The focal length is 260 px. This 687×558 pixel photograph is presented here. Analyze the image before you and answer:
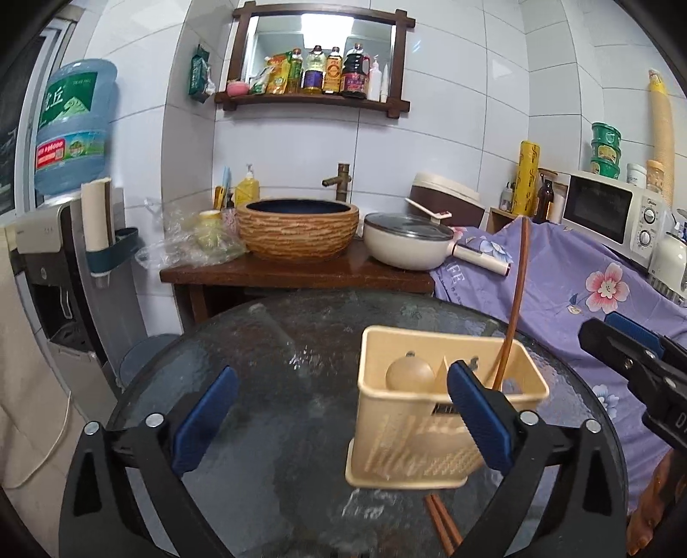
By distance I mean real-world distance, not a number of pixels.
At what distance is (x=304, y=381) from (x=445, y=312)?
363mm

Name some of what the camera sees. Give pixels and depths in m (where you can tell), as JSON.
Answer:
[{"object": "white pan", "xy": [407, 244], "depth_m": 0.687}, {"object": "round glass table", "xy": [279, 386]}, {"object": "microwave", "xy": [610, 212]}, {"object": "brown chopstick", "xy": [513, 309], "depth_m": 0.195}, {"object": "woven basin", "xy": [299, 229], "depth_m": 0.656}, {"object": "wooden spoon bowl", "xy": [410, 374], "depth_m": 0.208}]

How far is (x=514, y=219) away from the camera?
3.034 ft

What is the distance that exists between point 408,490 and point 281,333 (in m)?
0.328

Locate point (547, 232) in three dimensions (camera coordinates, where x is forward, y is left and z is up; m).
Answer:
(0.757, -0.770, 0.214)

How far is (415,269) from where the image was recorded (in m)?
0.748

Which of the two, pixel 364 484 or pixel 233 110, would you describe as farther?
pixel 233 110

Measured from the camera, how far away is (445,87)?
2.782ft

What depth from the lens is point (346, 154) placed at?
3.181 ft

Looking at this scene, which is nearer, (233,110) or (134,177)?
(134,177)

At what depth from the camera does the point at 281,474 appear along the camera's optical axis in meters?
0.220

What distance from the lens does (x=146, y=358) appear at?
2.091 ft

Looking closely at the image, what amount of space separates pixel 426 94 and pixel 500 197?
2.027 ft

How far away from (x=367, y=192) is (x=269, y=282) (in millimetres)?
617

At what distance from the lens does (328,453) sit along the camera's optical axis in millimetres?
252

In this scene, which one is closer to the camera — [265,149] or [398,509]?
[398,509]

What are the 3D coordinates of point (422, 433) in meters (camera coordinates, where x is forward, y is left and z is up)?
(0.160, -0.056, -0.102)

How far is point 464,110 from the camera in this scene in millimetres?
900
